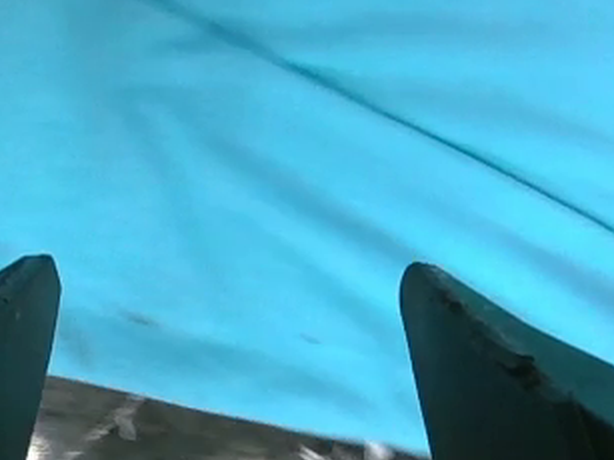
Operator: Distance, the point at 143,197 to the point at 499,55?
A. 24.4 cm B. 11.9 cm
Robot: B
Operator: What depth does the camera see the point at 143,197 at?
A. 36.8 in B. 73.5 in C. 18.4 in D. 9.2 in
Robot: D
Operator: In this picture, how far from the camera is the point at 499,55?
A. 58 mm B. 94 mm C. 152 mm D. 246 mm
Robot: D
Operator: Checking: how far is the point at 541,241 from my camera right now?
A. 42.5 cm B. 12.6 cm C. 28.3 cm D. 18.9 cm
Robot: C
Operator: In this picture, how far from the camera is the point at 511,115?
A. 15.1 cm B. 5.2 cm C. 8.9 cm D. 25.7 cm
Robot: D
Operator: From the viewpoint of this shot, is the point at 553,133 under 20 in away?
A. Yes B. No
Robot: A
